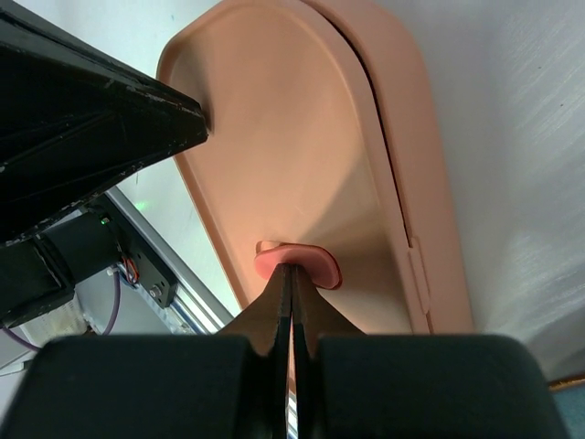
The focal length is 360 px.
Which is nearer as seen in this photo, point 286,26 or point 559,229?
point 286,26

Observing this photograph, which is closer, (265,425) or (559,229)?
(265,425)

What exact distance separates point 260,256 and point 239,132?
0.053m

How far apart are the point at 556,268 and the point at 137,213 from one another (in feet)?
1.119

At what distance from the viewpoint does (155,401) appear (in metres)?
0.031

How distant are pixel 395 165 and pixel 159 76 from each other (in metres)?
0.098

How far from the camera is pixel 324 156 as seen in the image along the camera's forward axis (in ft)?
0.352

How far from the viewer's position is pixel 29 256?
0.314 m

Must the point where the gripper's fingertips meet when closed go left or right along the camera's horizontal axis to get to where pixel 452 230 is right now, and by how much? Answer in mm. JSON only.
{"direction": "right", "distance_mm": 61}

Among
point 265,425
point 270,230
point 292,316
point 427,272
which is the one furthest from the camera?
point 270,230

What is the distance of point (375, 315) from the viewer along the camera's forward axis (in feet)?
0.414

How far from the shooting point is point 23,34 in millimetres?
89

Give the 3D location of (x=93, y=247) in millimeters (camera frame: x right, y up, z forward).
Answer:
(-205, -24, 360)

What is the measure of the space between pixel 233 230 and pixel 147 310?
1.172ft

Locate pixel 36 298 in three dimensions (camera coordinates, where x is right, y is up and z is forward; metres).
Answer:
(-0.229, -0.066, 0.311)

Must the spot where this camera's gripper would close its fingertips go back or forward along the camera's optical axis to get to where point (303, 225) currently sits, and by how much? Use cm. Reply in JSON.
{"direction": "back", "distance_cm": 1.9}

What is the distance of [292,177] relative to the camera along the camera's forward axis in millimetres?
121

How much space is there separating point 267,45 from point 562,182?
10.4 cm

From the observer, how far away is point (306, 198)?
122mm

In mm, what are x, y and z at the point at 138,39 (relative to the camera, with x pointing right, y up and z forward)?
(-100, 117, 225)

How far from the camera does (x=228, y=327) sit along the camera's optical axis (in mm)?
82

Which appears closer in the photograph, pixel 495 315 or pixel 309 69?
pixel 309 69

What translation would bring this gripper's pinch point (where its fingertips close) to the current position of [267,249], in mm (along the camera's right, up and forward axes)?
(-10, 8, 3)

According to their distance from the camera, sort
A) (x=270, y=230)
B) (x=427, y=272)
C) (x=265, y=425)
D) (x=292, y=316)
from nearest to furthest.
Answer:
(x=265, y=425) < (x=292, y=316) < (x=427, y=272) < (x=270, y=230)

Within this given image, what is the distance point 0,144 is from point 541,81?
15.6 cm

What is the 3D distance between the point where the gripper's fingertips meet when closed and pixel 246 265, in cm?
3.3

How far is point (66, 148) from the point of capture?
10.7cm
